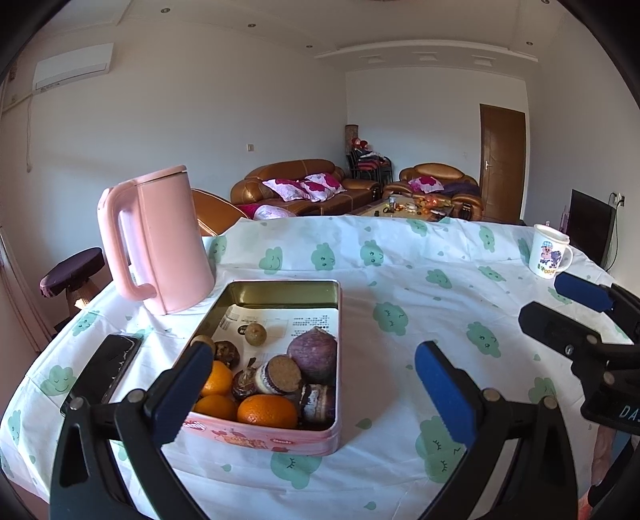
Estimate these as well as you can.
What's the distance from my viewpoint to the spot at (358, 68) (metres)? Round it. Number only. 3.4
Which one's nearer, the spot at (411, 425) or the spot at (192, 130)? spot at (411, 425)
Estimate how far the spot at (378, 269) lies from the spot at (465, 121) in the physical scene. Measure in metres. Round it. Number only. 4.5
Check whether the distance from the camera to the spot at (465, 121) is below 1 m. no
From the viewpoint of this shot, is the spot at (452, 106) under 7 m away? yes
Tell which is farther away: the spot at (248, 409) or the spot at (378, 269). spot at (378, 269)
